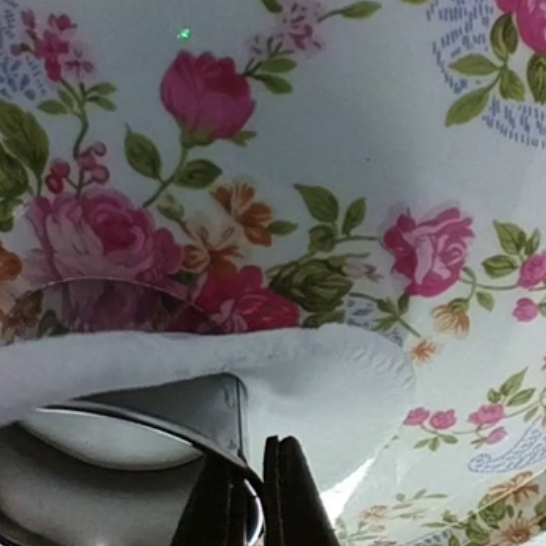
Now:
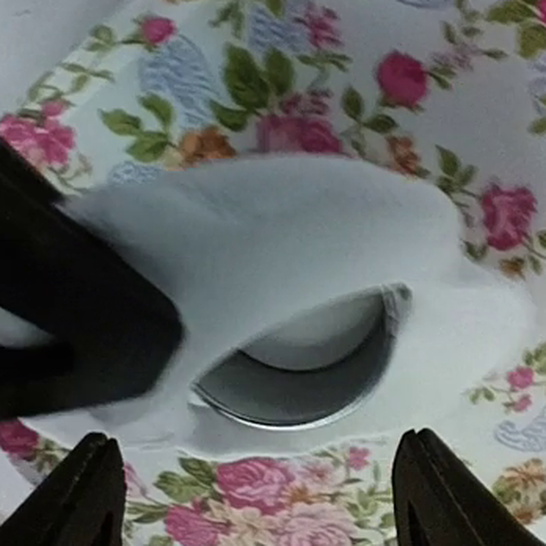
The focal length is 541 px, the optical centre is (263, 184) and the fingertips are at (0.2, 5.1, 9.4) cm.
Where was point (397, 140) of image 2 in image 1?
[230, 192]
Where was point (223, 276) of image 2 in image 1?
out of view
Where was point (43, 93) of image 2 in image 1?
out of view
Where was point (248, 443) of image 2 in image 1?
out of view
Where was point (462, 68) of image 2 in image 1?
[303, 50]
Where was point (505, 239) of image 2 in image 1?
[435, 281]
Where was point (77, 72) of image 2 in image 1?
out of view
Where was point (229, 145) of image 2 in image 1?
[7, 250]
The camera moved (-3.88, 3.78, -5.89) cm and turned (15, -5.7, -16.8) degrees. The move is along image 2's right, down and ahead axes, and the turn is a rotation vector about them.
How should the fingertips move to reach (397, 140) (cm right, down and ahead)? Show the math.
Same point in image 1: (230, 192)
Lens distortion: small
With the camera's turn undone = (230, 192) rotated by (-15, 5.7, 16.8) degrees = (261, 333)
Parallax in y = 333 - 140 = 193 px
Pixels from centre = 333 - 184 = 149 px
Depth = (focal length * move down - pixels from centre * move ahead) / parallax = (541 * 3.78 - 149 * (-5.89)) / 193 = (2044.98 - (-877.61)) / 193 = 2922.59 / 193 = 15.1 cm
Right of the camera = (x - centre x) * depth / focal length = (397 - 263) * 15.1 / 541 = 3.7 cm
Down from the camera = (y - centre y) * depth / focal length = (140 - 184) * 15.1 / 541 = -1.2 cm
Offset = (right, down, depth) - fingertips = (3.7, -1.2, 15.1) - (0.2, 5.1, 9.4) = (3.5, -6.3, 5.7) cm
If I closed now, would that point be between the fingertips? no
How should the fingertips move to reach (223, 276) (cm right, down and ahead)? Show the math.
Same point in image 1: out of view, so can't triangulate
Estimated depth: about 7.8 cm
Right of the camera = (x - centre x) * depth / focal length = (223 - 263) * 7.8 / 541 = -0.6 cm
Down from the camera = (y - centre y) * depth / focal length = (276 - 184) * 7.8 / 541 = 1.3 cm
Offset = (right, down, depth) - fingertips = (-0.6, 1.3, 7.8) - (0.2, 5.1, 9.4) = (-0.8, -3.8, -1.6) cm
If I closed now, would that point be between the fingertips? no
